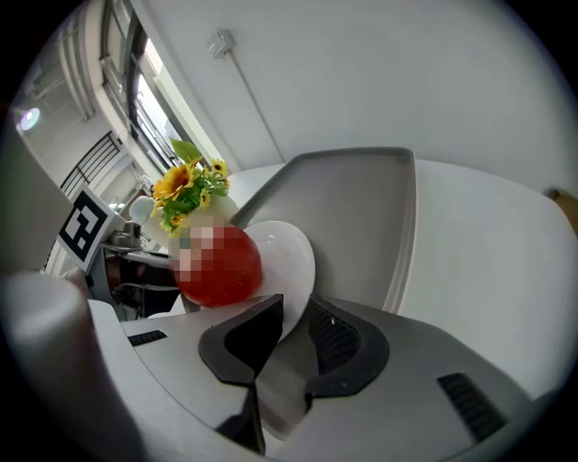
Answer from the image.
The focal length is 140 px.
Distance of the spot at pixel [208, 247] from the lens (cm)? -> 11.0 centimetres
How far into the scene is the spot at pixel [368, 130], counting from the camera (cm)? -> 30.7 centimetres
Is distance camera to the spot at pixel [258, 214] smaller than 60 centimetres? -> Yes
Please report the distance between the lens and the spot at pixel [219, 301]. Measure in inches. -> 4.3 inches
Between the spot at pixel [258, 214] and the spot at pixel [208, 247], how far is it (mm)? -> 137 millimetres
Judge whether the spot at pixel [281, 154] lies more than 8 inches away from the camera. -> Yes
